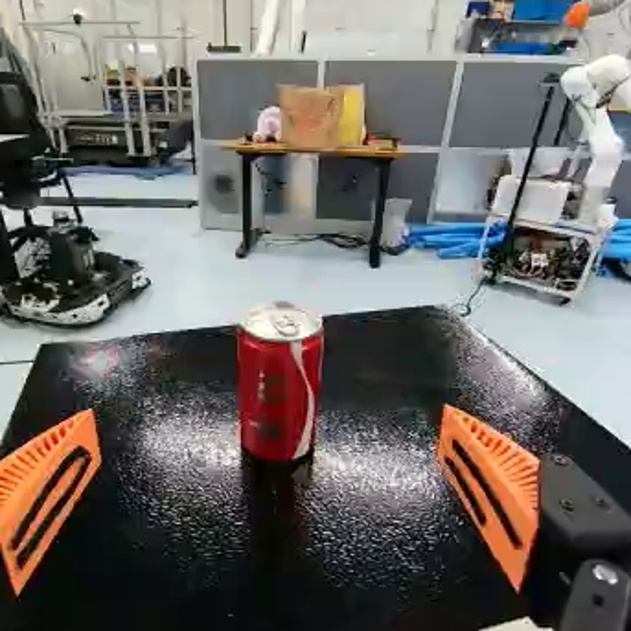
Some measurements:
In the real world, how wide is the red can? I need it in mm. Just the number.
Answer:
53
I'm curious how long the red can is. I need it in mm. Just the number.
Answer:
112
